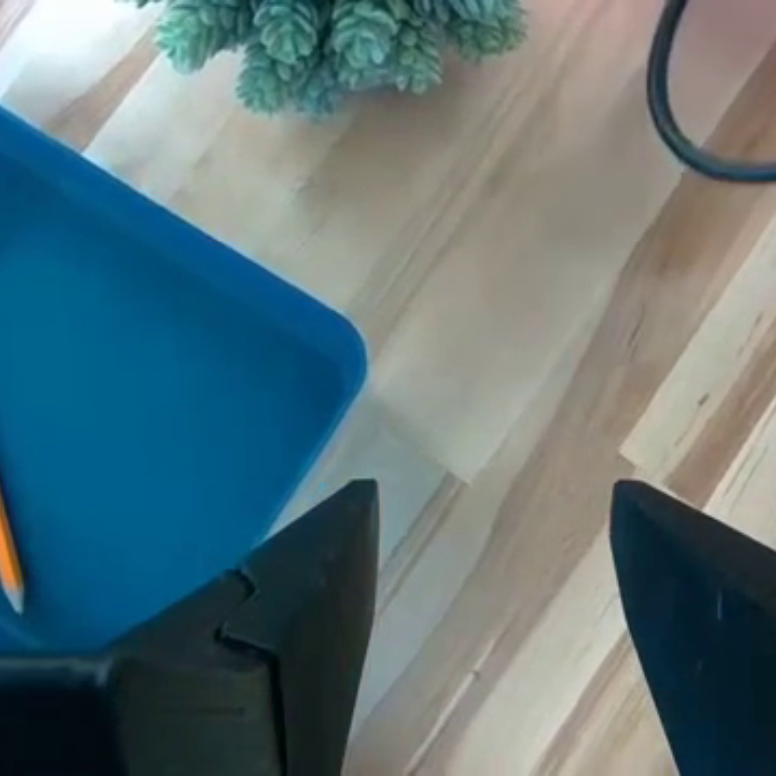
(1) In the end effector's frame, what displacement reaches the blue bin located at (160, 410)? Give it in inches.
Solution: Left by 5.1 inches / down by 2.0 inches / forward by 7.0 inches
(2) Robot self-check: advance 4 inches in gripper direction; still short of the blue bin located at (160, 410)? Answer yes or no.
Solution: Yes
